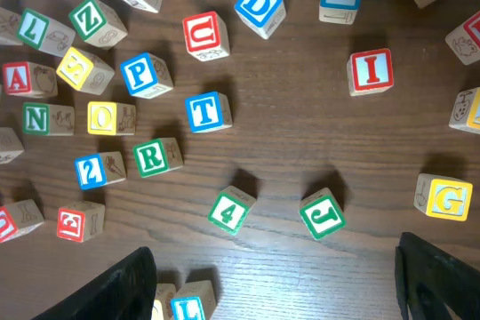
Which do the jaws come closer to, the red-lettered cube @ [370, 63] or the yellow cube @ [111, 116]? the red-lettered cube
The yellow block @ [451, 192] is to the right of the end effector, true? (Y/N) Y
With 90 millimetres more along my pointing direction, would I still be short of the yellow block @ [451, 192]? (Y/N) Y
